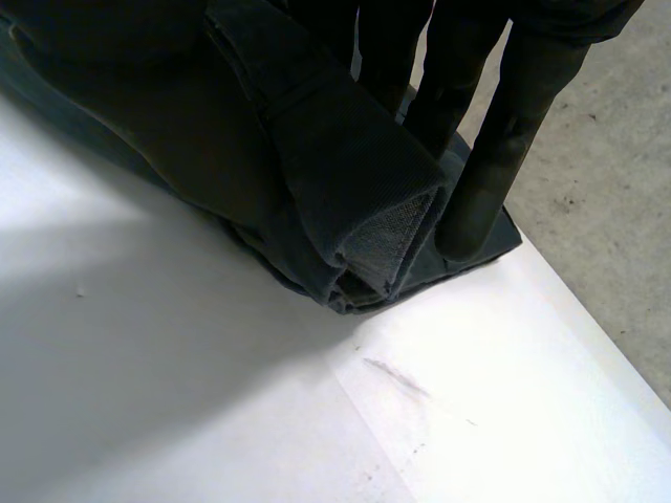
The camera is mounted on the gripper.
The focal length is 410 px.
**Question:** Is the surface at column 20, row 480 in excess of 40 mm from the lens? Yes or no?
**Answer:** Yes

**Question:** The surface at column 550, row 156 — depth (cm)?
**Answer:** Roughly 59.7 cm

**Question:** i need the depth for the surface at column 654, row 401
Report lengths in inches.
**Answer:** Roughly 20.8 in

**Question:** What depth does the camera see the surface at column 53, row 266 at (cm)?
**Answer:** Roughly 13.0 cm

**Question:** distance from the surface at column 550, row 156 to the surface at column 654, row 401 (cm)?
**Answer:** Roughly 35.3 cm

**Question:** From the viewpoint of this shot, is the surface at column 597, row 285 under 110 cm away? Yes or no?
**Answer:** Yes

